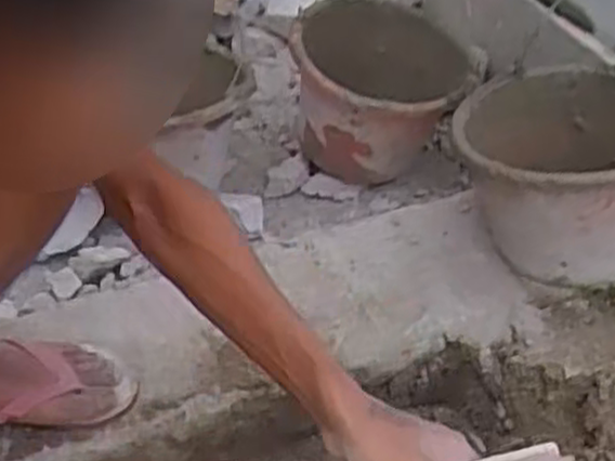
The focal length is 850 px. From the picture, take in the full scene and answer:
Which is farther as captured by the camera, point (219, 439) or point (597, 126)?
point (597, 126)

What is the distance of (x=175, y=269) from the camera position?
69.1 centimetres

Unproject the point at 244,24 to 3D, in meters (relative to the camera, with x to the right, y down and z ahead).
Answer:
(-0.121, -0.394, 1.619)

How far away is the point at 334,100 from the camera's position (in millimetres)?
1070

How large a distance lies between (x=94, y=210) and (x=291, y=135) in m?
0.357

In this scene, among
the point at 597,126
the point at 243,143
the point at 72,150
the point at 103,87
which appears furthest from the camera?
the point at 243,143

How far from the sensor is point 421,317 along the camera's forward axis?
2.961 feet

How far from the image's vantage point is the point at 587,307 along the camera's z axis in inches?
36.18

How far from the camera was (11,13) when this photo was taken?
13.15 inches

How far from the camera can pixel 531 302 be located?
3.027 ft

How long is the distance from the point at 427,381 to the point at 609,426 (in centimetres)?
19.1

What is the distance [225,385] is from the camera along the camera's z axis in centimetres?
85.9

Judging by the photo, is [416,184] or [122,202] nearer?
[122,202]

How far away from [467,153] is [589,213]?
0.434 ft

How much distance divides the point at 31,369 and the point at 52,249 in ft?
1.034

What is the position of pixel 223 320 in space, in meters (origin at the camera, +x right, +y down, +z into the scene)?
(-0.067, 0.072, 0.674)

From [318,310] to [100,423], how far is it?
0.262 metres

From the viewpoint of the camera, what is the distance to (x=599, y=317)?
2.977ft

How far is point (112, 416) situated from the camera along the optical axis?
81.8 centimetres

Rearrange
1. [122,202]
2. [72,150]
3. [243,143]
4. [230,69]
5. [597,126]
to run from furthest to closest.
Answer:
[243,143] > [230,69] > [597,126] > [122,202] > [72,150]

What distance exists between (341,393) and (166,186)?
8.13 inches

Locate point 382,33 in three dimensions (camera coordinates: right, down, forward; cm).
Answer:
(11.3, -29.8, 128.9)
